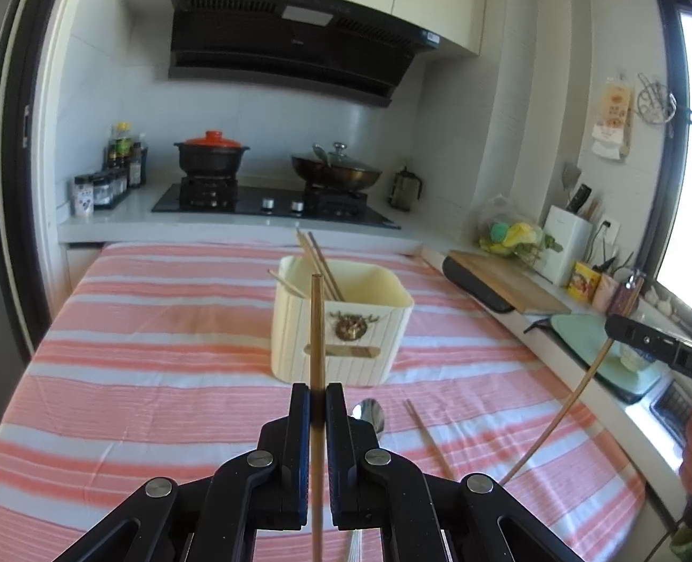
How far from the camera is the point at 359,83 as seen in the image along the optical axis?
1.137m

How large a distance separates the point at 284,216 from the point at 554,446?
0.829 metres

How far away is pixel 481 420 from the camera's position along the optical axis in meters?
0.398

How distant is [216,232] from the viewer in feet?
2.445

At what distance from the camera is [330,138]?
1.304 metres

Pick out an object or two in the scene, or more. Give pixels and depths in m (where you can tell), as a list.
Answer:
- loose chopstick [432,444]: 0.350 m
- metal spoon [370,418]
- striped tablecloth [147,383]: 0.326 m
- cream utensil holder [354,314]: 0.366 m
- wooden chopstick [315,330]

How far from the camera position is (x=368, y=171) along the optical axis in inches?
40.60

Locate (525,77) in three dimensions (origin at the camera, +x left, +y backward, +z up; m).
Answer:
(-0.693, -0.926, 0.776)

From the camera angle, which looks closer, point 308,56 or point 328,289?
point 328,289

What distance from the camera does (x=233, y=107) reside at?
3.638ft

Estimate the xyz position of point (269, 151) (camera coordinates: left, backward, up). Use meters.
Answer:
(0.298, -1.242, 0.531)

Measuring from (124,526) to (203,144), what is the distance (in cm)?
99.9

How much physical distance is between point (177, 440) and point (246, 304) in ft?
0.962

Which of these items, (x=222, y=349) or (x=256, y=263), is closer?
(x=222, y=349)

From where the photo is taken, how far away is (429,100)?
1.273 m

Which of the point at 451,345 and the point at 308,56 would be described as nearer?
the point at 451,345

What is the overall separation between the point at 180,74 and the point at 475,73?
108.0 cm

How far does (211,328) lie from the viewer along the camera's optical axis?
0.454 m
